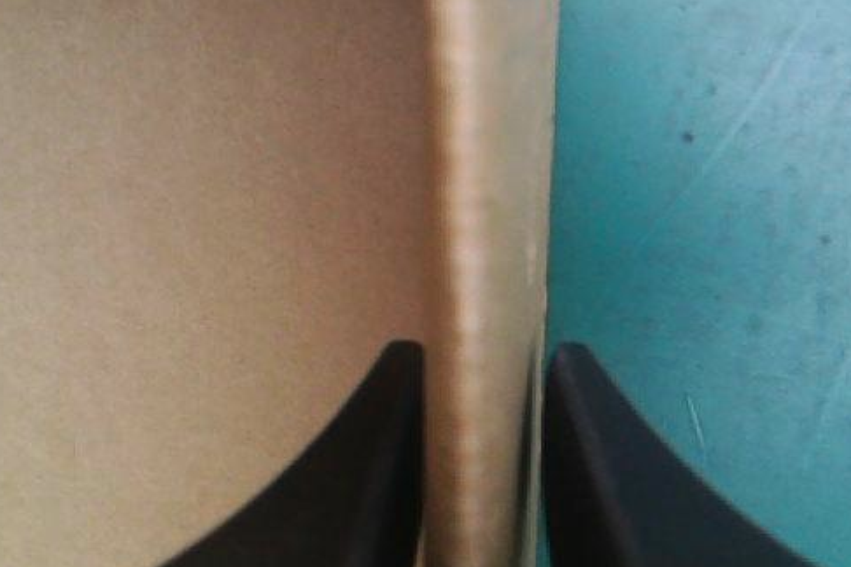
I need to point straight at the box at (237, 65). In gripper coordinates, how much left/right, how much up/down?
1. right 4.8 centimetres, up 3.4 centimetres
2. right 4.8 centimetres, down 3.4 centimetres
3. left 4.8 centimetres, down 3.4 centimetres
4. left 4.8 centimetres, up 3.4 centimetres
4. left 4.8 centimetres, up 3.4 centimetres
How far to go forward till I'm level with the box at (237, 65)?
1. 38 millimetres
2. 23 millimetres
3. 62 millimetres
3. 62 millimetres
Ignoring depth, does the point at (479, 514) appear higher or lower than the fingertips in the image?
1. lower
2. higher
1. lower
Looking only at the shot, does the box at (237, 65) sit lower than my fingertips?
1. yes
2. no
2. no
